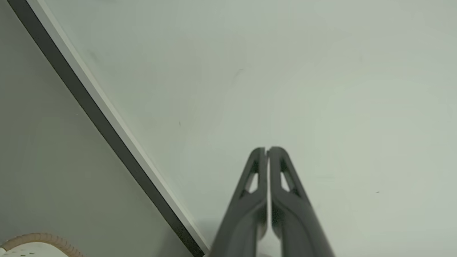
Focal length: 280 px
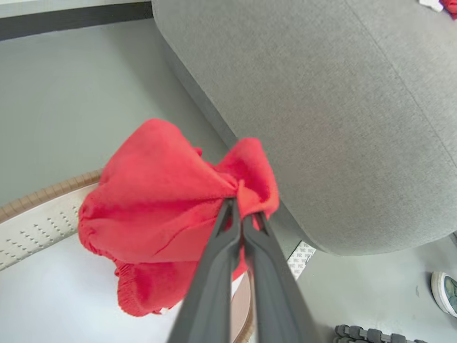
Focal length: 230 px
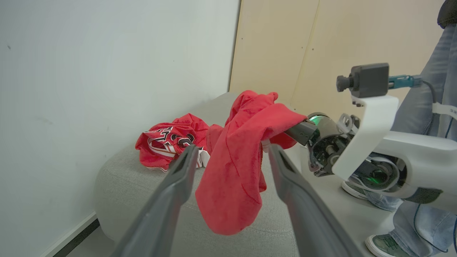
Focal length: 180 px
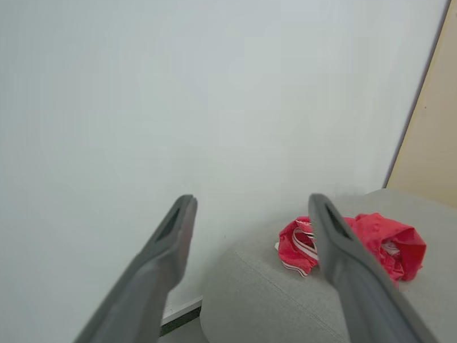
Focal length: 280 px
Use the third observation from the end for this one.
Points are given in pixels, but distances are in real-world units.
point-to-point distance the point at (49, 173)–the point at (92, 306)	21 centimetres
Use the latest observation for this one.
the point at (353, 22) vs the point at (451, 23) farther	the point at (451, 23)
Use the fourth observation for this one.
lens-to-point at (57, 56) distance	41 centimetres
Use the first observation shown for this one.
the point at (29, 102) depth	57 centimetres
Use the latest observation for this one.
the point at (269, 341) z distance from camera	50 centimetres
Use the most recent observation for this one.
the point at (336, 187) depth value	120 centimetres
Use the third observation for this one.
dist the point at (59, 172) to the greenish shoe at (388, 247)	116 centimetres
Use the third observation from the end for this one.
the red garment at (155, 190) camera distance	12 centimetres
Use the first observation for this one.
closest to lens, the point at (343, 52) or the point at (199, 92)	the point at (343, 52)
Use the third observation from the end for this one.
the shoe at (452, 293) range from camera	61 centimetres
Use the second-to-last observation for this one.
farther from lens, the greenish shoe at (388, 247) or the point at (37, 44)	the greenish shoe at (388, 247)
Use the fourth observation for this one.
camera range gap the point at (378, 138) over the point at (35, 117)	92 centimetres
